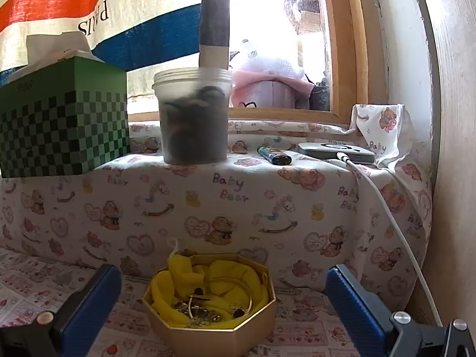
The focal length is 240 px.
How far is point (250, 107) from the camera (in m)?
0.379
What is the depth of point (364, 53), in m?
0.288
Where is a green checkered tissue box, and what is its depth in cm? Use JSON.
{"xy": [60, 118], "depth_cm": 20.9}
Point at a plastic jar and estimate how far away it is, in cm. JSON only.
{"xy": [191, 97], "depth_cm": 23.5}
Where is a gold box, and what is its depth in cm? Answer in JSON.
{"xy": [189, 343], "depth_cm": 16.2}
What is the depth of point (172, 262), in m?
0.231
